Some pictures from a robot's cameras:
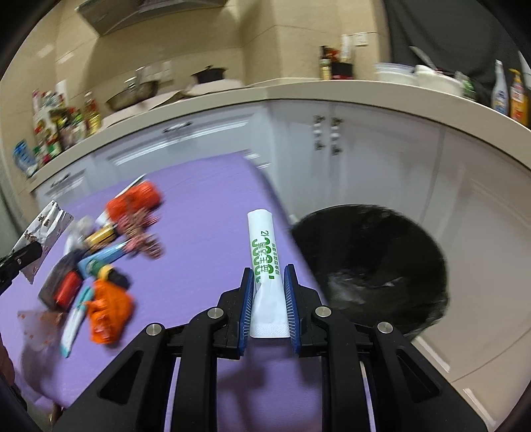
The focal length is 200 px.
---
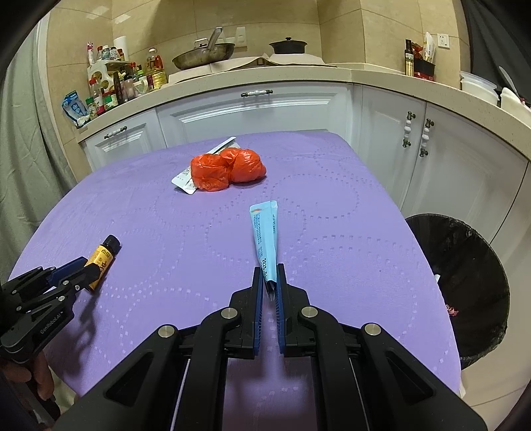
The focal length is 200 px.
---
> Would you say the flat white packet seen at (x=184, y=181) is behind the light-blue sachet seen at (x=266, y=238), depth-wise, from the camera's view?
yes
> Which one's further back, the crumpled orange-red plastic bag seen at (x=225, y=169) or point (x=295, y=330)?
the crumpled orange-red plastic bag seen at (x=225, y=169)
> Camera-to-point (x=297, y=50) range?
around 734 mm
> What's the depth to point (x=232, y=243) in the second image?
around 190 mm
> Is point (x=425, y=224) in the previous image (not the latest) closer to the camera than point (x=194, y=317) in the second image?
no
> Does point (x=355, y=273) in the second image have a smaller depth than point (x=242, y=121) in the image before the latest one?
yes
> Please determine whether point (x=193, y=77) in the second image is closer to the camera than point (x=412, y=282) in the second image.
no
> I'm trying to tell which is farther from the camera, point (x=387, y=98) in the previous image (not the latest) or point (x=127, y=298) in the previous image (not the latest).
point (x=387, y=98) in the previous image (not the latest)
